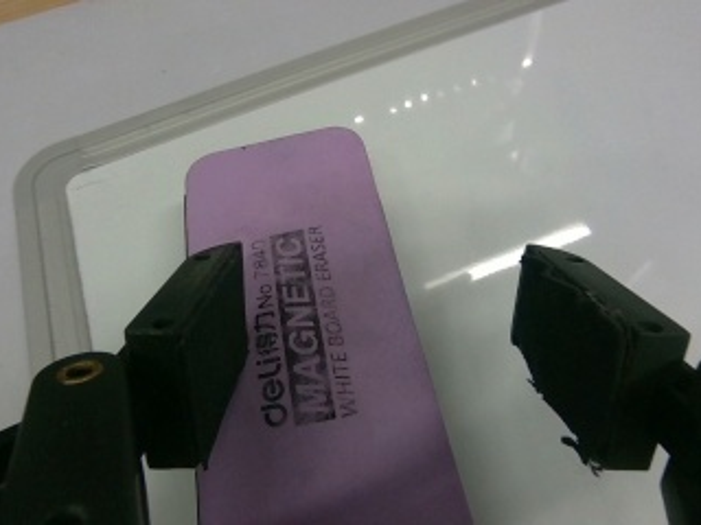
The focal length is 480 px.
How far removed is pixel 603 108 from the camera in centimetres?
16.9

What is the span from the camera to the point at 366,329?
0.309 ft

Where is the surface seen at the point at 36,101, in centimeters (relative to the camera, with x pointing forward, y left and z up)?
(20.3, 13.8, 7.0)

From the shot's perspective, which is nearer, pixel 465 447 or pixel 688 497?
pixel 688 497

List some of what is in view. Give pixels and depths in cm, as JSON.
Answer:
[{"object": "purple magnetic whiteboard eraser", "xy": [334, 329], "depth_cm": 9.4}]

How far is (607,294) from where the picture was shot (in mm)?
77

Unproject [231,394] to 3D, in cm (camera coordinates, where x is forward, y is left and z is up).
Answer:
(8.6, 2.2, -2.4)

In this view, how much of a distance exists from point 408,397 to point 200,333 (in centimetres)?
3.9

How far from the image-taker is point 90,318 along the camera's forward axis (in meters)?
0.140

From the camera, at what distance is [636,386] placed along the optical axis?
0.069 m

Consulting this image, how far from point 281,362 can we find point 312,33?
0.555 feet

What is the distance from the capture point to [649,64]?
178 millimetres

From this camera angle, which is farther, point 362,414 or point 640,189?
point 640,189

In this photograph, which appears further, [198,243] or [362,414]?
[198,243]

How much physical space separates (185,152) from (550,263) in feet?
0.435

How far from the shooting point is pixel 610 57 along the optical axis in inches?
7.11

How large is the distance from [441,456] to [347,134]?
8.5 centimetres

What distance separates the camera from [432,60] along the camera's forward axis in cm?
18.5
